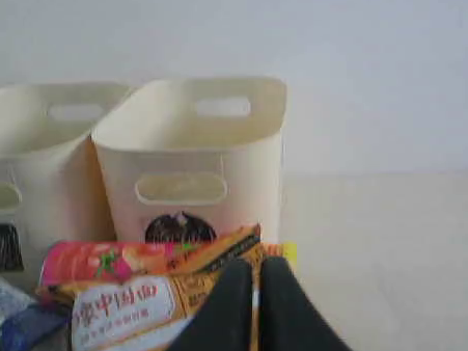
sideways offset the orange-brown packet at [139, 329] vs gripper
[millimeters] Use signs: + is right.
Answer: -76
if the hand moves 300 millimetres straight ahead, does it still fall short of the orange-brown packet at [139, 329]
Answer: No.
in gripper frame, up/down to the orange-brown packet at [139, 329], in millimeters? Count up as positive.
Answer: -148
